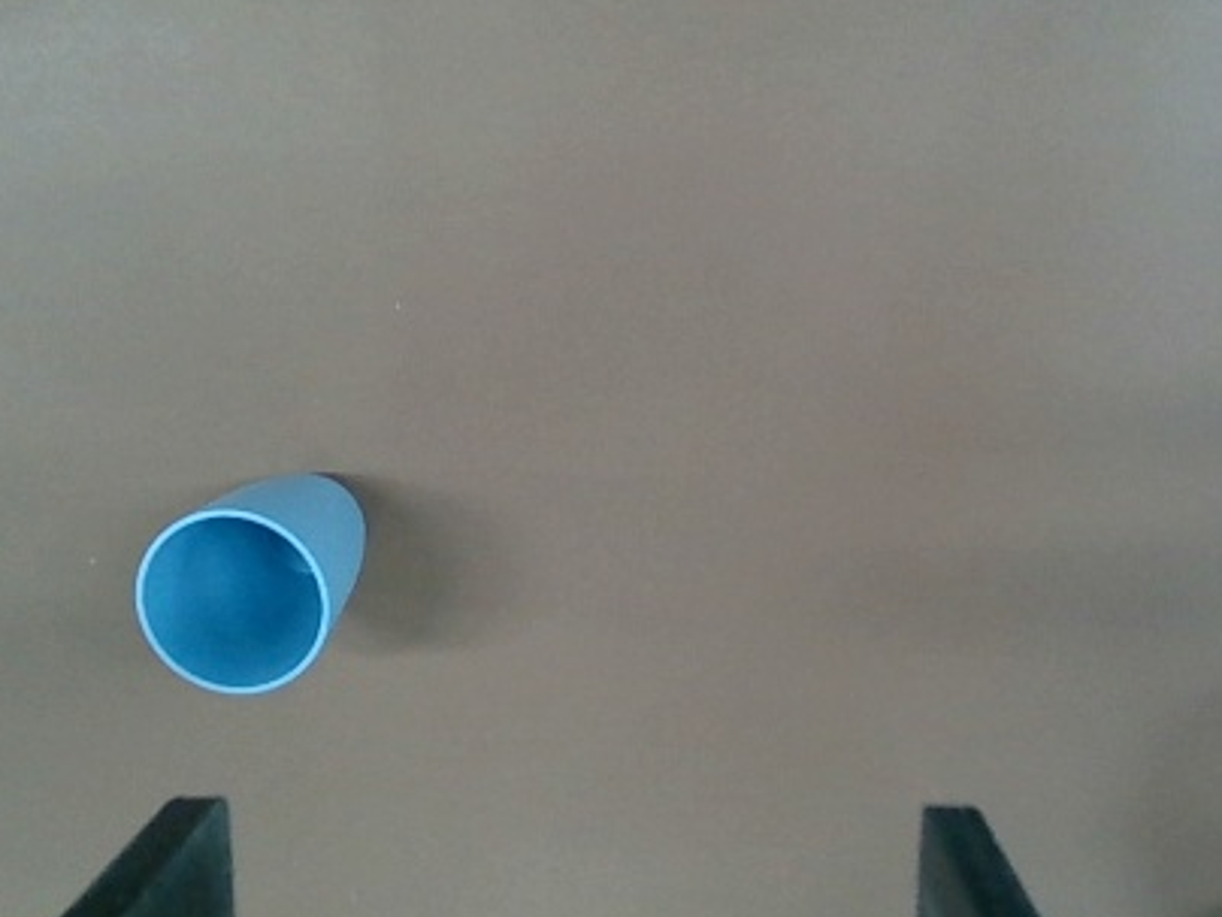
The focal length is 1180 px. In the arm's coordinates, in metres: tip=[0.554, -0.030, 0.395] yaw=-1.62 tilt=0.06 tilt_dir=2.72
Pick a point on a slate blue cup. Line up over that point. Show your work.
Slate blue cup: pixel (240, 588)
Spot straight below the gripper: (650, 391)
Offset right in the picture: about -0.186 m
Offset up in the picture: about -0.080 m
Picture right, in the arm's axes = (cos(yaw), sin(yaw)) = (cos(-1.62), sin(-1.62)) = (-0.049, -0.999)
Picture up, in the arm's axes = (-sin(yaw), cos(yaw)) = (0.999, -0.049)
Move = offset right * picture right + offset up * picture up = -0.186 * (-0.049, -0.999) + (-0.080) * (0.999, -0.049) = (-0.071, 0.190) m
Goal = tip + move = (0.554, -0.030) + (-0.071, 0.190) = (0.483, 0.160) m
Length of the move = sqrt((-0.071)^2 + 0.190^2) = 0.203 m
Lined up before the move (within 0.02 m)? 0.203 >= 0.02, so no
